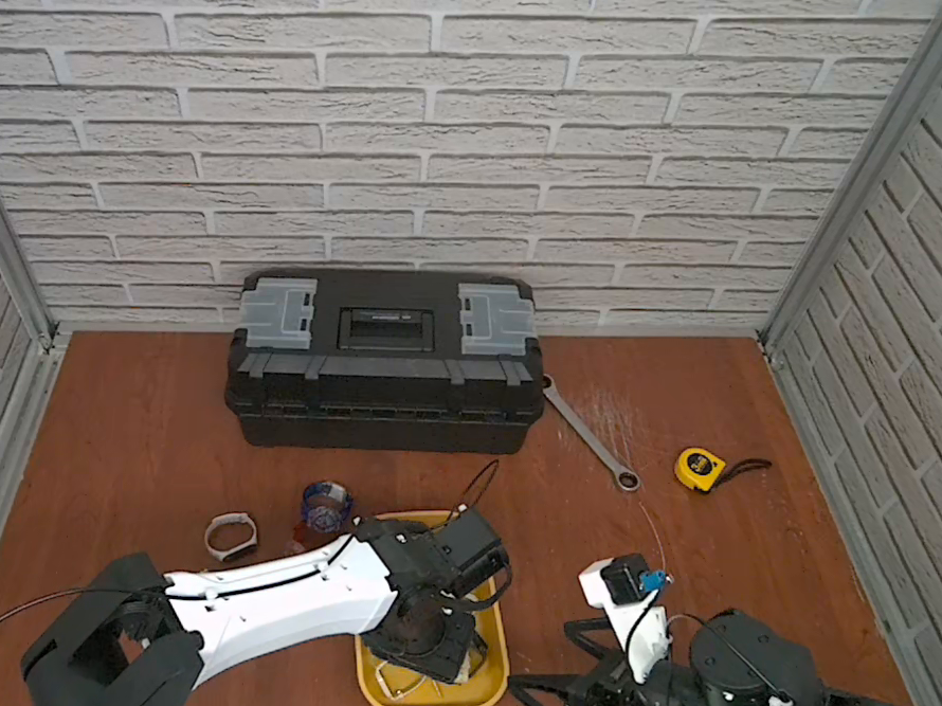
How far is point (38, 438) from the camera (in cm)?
110.2
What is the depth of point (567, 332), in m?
1.267
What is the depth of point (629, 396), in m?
1.156
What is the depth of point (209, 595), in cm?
49.1
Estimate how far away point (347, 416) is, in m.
0.988
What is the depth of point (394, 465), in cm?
107.3
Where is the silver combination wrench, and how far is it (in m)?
(627, 480), 1.054 m
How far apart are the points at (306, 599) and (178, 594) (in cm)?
9.2
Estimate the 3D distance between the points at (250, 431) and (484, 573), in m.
0.494
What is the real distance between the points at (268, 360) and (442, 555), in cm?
39.4
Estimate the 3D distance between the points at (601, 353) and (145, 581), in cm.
91.6
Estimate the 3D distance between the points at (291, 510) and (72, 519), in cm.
28.9
